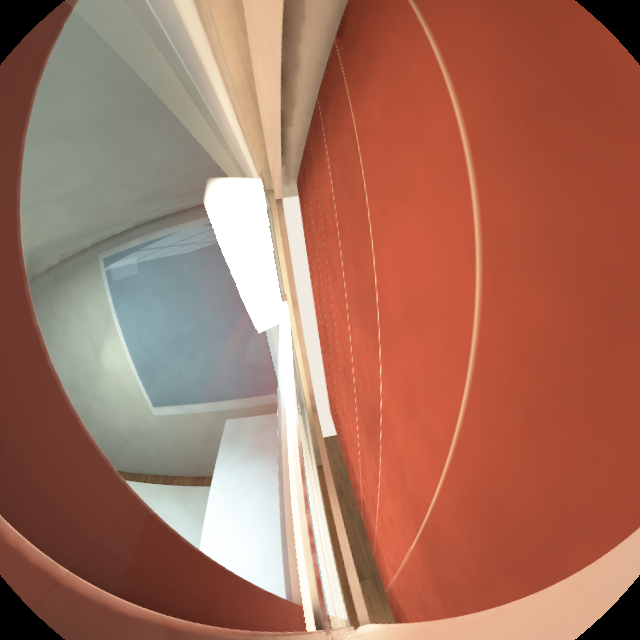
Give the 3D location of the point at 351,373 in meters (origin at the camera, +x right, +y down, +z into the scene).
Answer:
(0.091, 0.154, 0.697)

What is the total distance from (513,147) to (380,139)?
0.632ft

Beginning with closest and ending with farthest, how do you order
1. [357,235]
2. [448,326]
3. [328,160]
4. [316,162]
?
[448,326] < [357,235] < [328,160] < [316,162]

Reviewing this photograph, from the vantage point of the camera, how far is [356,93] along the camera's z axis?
0.24 metres

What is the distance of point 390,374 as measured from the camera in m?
0.37

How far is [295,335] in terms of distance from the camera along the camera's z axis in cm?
183.5

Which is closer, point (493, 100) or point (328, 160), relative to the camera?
point (493, 100)

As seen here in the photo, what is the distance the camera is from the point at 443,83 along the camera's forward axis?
0.338ft

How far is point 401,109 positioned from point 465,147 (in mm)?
102

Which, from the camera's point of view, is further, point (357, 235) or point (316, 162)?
point (316, 162)

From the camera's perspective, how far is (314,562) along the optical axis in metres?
0.18

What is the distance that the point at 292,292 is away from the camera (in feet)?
4.93

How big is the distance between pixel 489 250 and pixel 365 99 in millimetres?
263

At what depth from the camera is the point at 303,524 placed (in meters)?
0.23

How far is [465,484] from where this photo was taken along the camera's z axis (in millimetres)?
172

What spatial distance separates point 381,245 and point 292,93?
49.5 cm

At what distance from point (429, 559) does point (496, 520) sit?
24.2cm

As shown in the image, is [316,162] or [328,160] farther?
[316,162]

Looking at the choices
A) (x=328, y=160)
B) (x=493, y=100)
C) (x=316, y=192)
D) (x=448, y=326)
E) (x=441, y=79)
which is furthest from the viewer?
(x=316, y=192)

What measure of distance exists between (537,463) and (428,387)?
156mm

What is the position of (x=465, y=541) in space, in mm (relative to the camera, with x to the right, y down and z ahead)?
(156, 238, 154)

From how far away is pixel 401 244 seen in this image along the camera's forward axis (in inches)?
10.07

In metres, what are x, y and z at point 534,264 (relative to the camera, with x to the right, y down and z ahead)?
(0.115, -0.030, 0.095)
